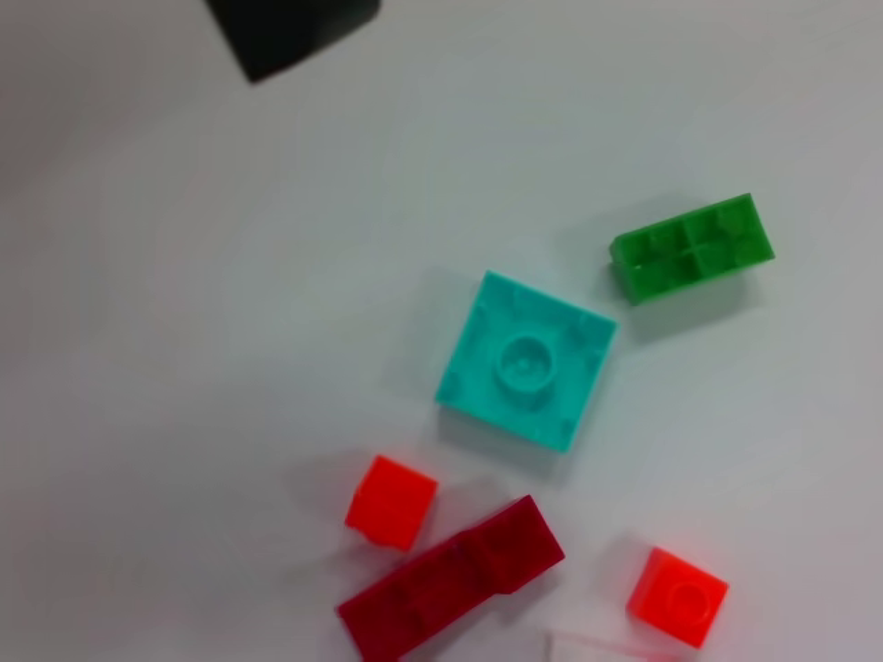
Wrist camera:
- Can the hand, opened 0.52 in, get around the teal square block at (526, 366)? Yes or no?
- No
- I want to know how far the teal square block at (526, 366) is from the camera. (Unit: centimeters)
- 19.0 cm
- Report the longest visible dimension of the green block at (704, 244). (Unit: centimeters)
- 3.3 cm
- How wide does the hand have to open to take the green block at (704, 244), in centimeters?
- 1.6 cm
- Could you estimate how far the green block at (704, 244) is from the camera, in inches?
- 7.5 in
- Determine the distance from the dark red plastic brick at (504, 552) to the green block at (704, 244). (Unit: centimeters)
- 8.2 cm
